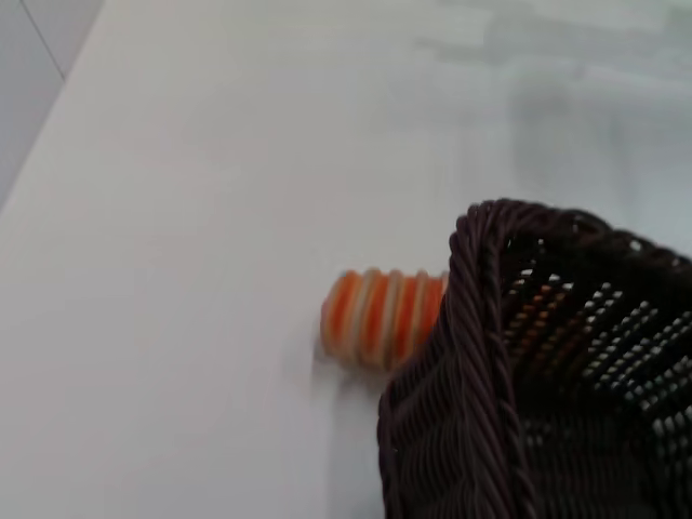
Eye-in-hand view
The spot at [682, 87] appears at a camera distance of 57.9 cm.
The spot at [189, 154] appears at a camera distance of 54.5 cm.
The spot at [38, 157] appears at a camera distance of 54.8 cm.
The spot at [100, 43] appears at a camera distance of 63.5 cm.
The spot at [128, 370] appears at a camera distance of 43.2 cm.
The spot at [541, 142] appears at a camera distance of 54.7 cm.
